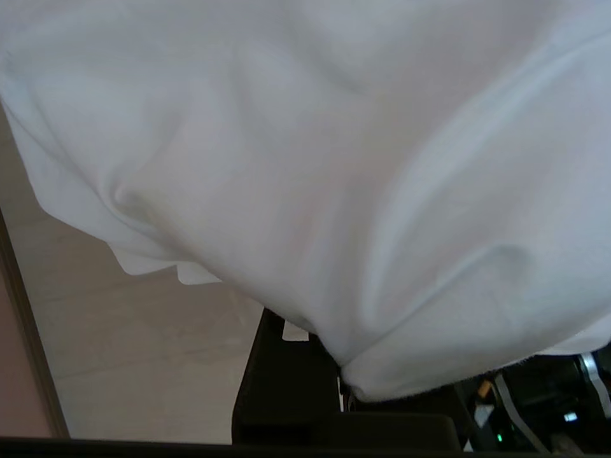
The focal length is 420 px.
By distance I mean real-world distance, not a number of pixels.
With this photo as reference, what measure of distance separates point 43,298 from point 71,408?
30.5 centimetres

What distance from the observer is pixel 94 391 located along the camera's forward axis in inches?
41.28

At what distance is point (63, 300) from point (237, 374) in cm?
48.6

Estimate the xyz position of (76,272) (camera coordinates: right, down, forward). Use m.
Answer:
(-0.576, 0.110, 1.017)

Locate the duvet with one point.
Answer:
(328,179)

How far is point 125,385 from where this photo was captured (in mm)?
1038

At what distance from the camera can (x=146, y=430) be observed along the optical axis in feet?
3.415

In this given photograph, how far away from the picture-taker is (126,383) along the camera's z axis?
1.038 metres

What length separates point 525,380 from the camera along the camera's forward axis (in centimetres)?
73.0

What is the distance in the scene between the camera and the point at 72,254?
1.011 meters

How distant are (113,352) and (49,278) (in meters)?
0.248

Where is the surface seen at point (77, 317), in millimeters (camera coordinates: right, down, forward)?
(-582, 227, 1030)

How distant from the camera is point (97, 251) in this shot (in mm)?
1001

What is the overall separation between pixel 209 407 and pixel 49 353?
0.446 metres

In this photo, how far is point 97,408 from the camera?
105.2cm
